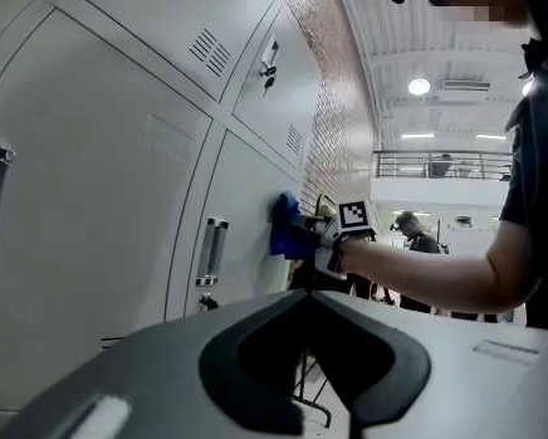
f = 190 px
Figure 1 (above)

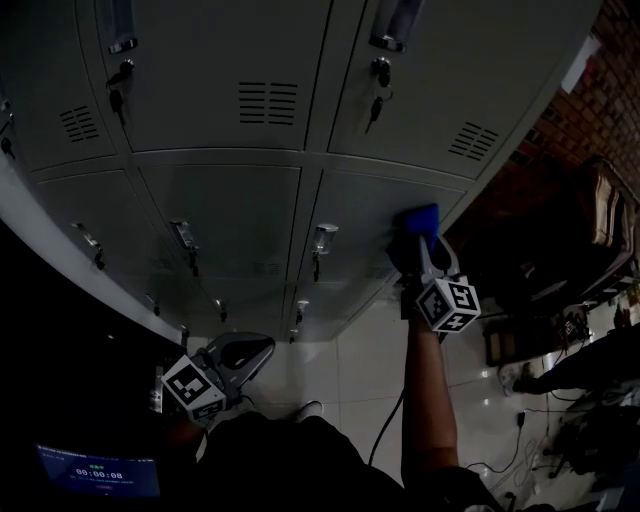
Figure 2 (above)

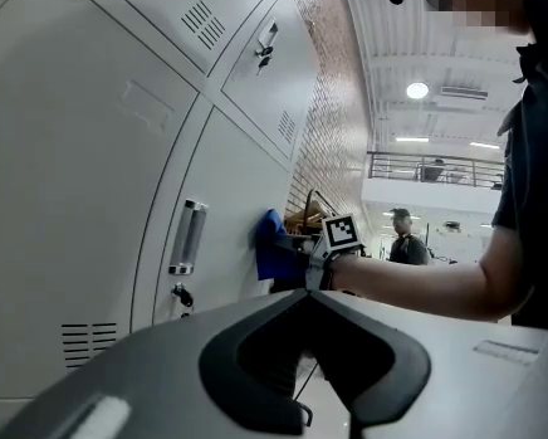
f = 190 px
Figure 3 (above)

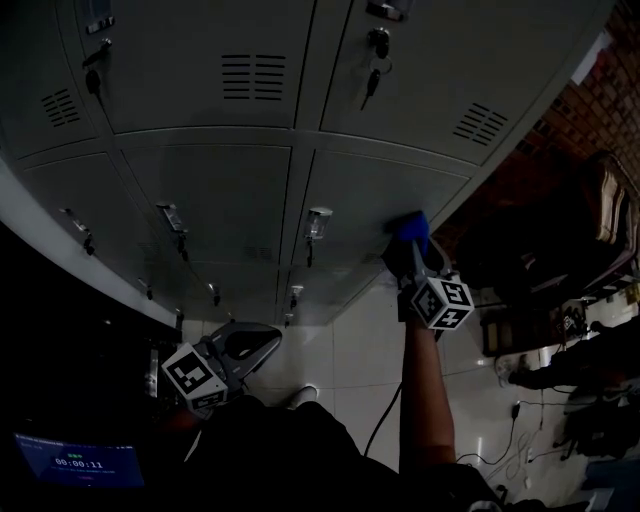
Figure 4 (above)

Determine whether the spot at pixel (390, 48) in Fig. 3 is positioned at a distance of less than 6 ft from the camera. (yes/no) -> No
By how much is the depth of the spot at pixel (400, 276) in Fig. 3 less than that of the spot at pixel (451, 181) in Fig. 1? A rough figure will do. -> 11 ft
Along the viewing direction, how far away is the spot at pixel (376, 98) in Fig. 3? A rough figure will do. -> 12 ft
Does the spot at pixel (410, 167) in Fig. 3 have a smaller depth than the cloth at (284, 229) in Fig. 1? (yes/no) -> No
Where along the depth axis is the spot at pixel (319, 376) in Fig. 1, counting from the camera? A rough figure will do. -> 5 ft
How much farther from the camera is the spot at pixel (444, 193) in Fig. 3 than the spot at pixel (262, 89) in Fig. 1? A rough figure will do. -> 11 ft
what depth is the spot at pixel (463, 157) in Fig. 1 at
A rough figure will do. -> 12 ft
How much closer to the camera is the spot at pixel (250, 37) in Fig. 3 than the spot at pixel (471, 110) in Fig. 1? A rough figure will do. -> 8 ft
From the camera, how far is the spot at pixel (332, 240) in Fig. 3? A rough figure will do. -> 1 ft
